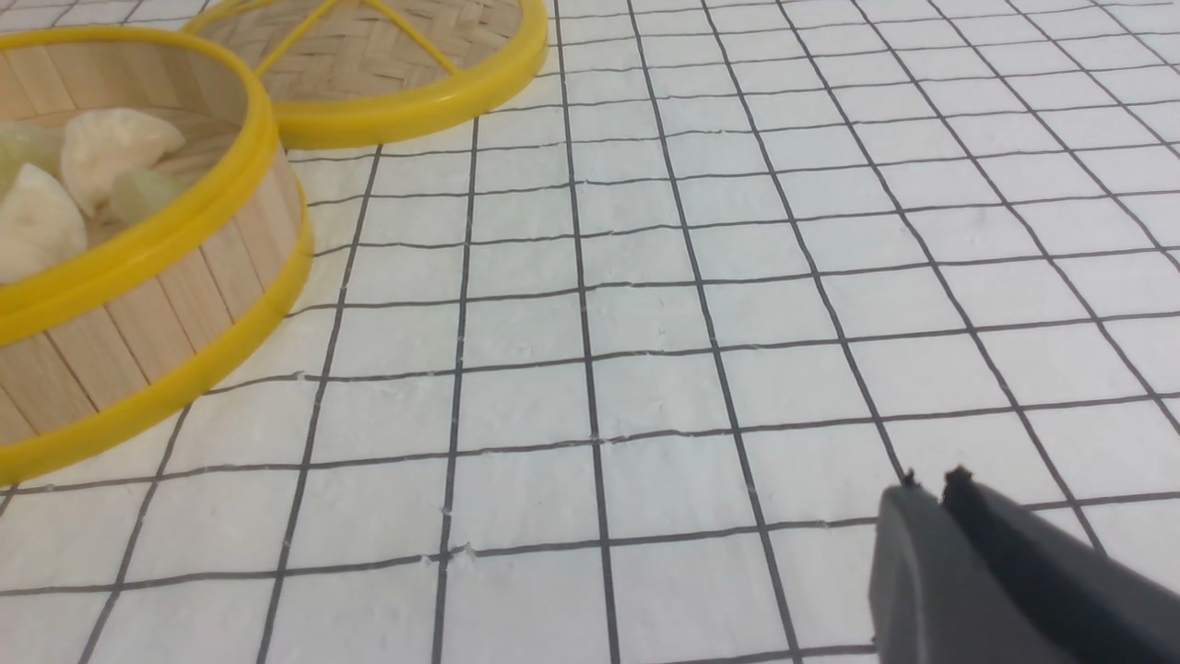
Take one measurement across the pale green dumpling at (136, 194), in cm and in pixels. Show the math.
Real size ≈ 2.6 cm
Edge pixels: (111, 210), (168, 175)
Apparent size = sqrt((168 - 111)^2 + (210 - 175)^2) = 67 px
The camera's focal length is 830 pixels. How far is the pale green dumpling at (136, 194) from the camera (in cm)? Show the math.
Distance = focal length * real size / apparent size = 830 * 2.6 / 67 = 32.2 cm
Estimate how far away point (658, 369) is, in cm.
30.4
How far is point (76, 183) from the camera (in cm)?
33.6
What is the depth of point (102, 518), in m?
0.27
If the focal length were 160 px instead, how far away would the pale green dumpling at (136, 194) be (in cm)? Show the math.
Distance = focal length * real size / apparent size = 160 * 2.6 / 67 = 6.2 cm
